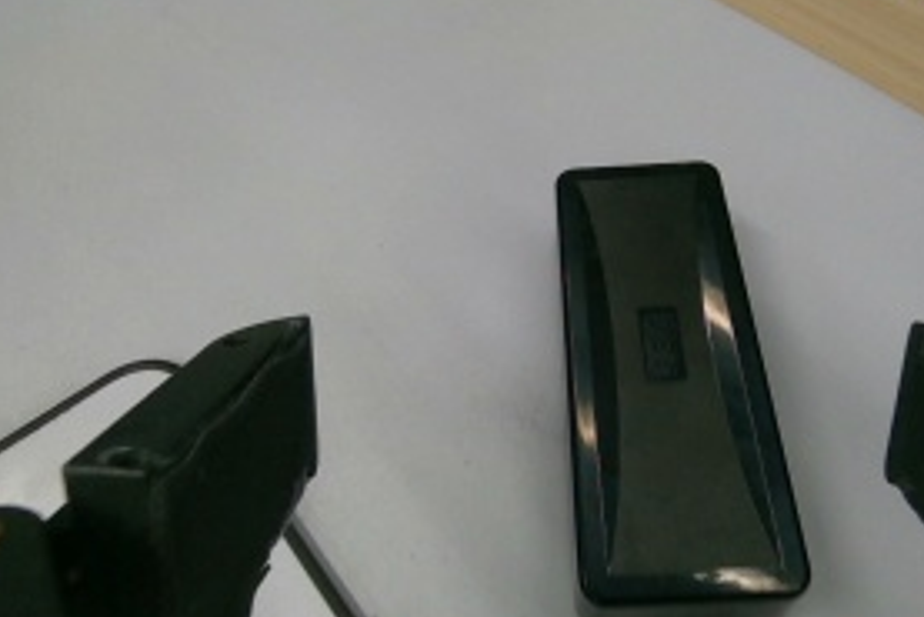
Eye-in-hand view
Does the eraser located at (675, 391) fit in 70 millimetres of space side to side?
yes

